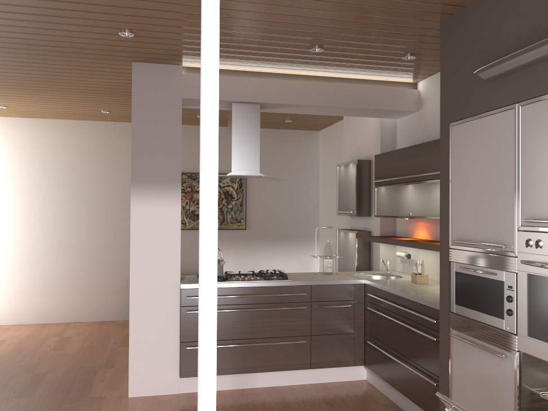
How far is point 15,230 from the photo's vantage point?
655 cm

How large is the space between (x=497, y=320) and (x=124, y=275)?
5317 millimetres

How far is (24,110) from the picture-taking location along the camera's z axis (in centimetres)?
607

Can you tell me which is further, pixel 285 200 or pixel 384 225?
pixel 285 200

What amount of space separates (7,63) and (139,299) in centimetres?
222

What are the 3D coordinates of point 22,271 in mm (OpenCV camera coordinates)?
(-3279, 861, 6567)

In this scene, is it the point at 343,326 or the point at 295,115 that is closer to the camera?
the point at 343,326

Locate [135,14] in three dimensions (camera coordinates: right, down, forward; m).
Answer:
(-0.85, -1.17, 3.07)

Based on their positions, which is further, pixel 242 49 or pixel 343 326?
pixel 343 326

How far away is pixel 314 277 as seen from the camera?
4556mm

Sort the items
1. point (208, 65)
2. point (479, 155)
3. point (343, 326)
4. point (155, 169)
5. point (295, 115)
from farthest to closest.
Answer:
1. point (295, 115)
2. point (343, 326)
3. point (155, 169)
4. point (479, 155)
5. point (208, 65)

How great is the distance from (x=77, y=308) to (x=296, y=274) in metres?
3.52

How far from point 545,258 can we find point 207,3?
6.88 feet

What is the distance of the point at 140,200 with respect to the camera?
4065 mm

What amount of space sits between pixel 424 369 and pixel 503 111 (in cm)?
180

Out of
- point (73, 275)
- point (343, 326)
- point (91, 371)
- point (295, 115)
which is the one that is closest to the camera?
point (343, 326)

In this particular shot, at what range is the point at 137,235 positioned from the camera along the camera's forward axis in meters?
4.06

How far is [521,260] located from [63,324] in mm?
5888

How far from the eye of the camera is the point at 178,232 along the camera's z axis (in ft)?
13.6

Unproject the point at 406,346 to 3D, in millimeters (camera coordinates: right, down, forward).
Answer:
(966, 1024, 3656)

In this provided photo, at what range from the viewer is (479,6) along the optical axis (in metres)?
2.79

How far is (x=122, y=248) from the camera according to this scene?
6.85 meters

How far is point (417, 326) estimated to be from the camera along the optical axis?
138 inches
